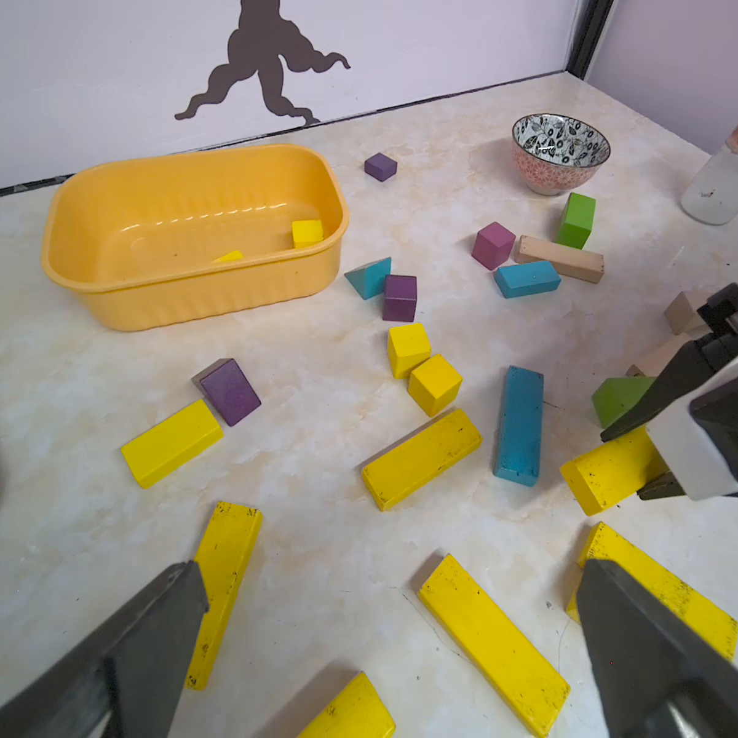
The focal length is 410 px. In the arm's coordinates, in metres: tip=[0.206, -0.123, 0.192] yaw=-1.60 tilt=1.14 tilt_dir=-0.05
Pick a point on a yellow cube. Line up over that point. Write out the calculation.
Yellow cube: at (434, 382)
Spot straight below the gripper: (374, 655)
Error right in the image ≈ 0.043 m
Error up in the image ≈ 0.161 m
Image right, in the arm's axes = (cos(yaw), sin(yaw)) = (cos(-1.60), sin(-1.60)) = (-0.029, -1.000)
Image up, in the arm's axes = (-sin(yaw), cos(yaw)) = (1.000, -0.029)
Move = error right × image right + error up × image up = 0.043 × (-0.029, -1.000) + 0.161 × (1.000, -0.029) = (0.160, -0.048) m
New position = tip + move = (0.206, -0.123) + (0.160, -0.048) = (0.366, -0.171) m
Distance to move = √(0.160² + (-0.048)²) = 0.167 m
Already lined up (within 0.02 m)? 0.167 ≥ 0.02, so no
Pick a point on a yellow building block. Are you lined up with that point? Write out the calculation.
Yellow building block: at (446, 441)
Spot straight below the gripper: (374, 655)
Error right in the image ≈ 0.051 m
Error up in the image ≈ 0.123 m
Image right, in the arm's axes = (cos(yaw), sin(yaw)) = (cos(-1.60), sin(-1.60)) = (-0.029, -1.000)
Image up, in the arm's axes = (-sin(yaw), cos(yaw)) = (1.000, -0.029)
Move = error right × image right + error up × image up = 0.051 × (-0.029, -1.000) + 0.123 × (1.000, -0.029) = (0.122, -0.055) m
New position = tip + move = (0.206, -0.123) + (0.122, -0.055) = (0.328, -0.178) m
Distance to move = √(0.122² + (-0.055)²) = 0.134 m
Lined up (within 0.02 m)? 0.134 ≥ 0.02, so no
